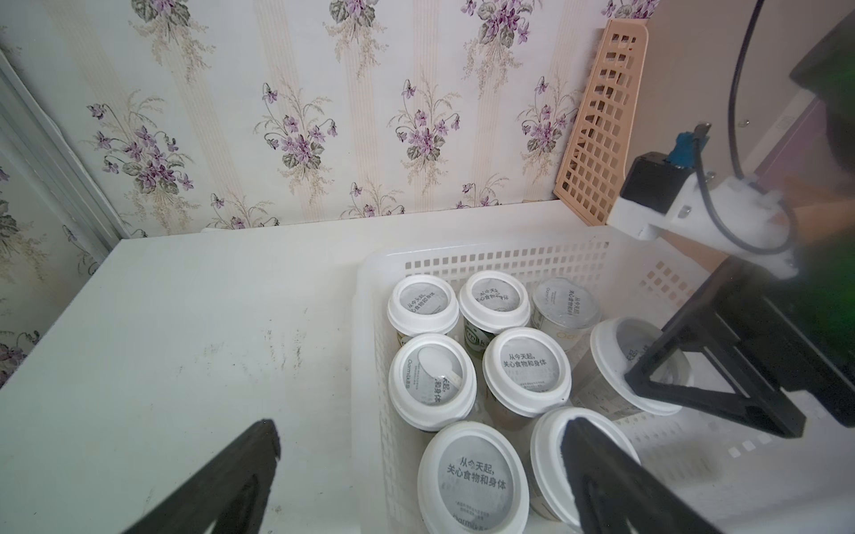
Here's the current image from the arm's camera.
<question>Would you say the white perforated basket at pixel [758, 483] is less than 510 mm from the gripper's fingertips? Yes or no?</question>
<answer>Yes.</answer>
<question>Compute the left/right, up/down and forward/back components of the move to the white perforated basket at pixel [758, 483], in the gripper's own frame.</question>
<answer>Right: 283 mm, then down: 180 mm, then forward: 84 mm.</answer>
